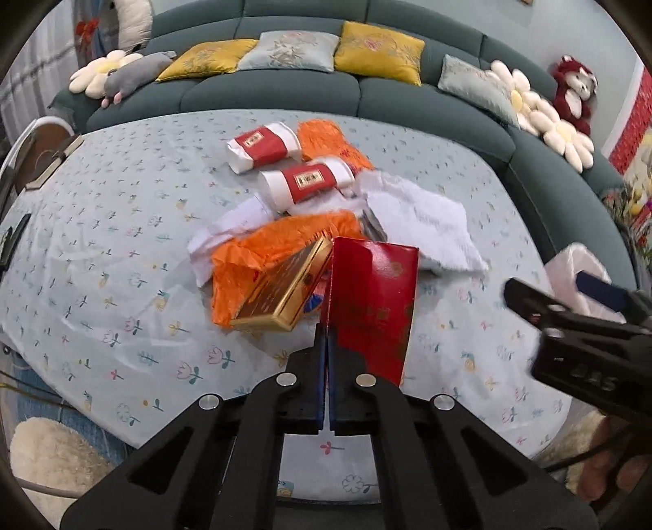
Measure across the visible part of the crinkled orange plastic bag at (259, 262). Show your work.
True size: about 13.3 cm
Endpoints: (211, 295), (340, 210)
Apparent size = sqrt((340 - 211)^2 + (295 - 210)^2) = 154 px
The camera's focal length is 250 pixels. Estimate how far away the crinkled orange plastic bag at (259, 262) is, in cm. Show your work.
Distance = focal length * true size / apparent size = 250 * 13.3 / 154 = 21.6 cm
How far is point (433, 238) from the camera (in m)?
0.23
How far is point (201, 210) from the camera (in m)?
0.27
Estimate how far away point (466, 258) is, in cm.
25.4
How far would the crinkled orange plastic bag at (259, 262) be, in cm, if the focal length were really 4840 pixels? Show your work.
Distance = focal length * true size / apparent size = 4840 * 13.3 / 154 = 418.0 cm
